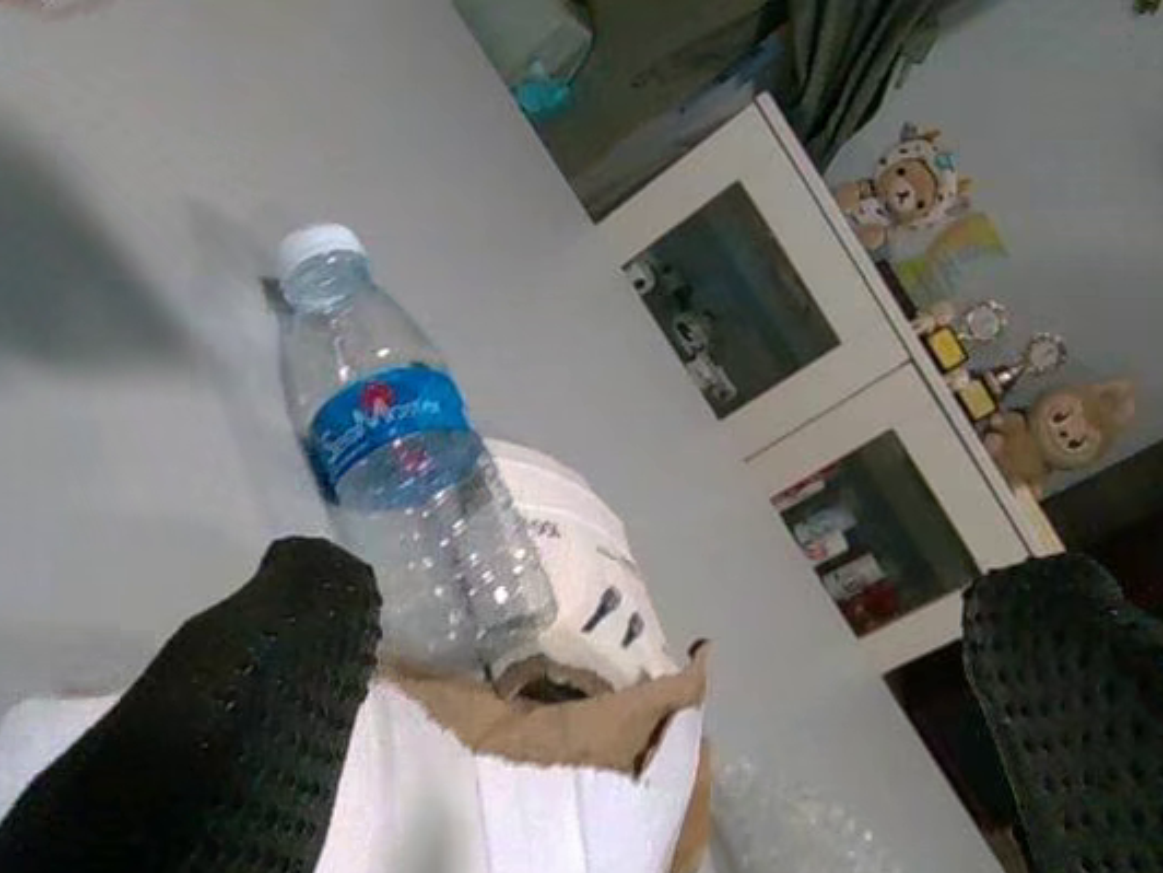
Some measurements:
real length of the plastic bottle at [403, 515]: 15.9 centimeters
the plastic bottle at [403, 515] measured width: 5.2 centimeters
the plastic bottle at [403, 515] distance from lens: 26.7 centimeters
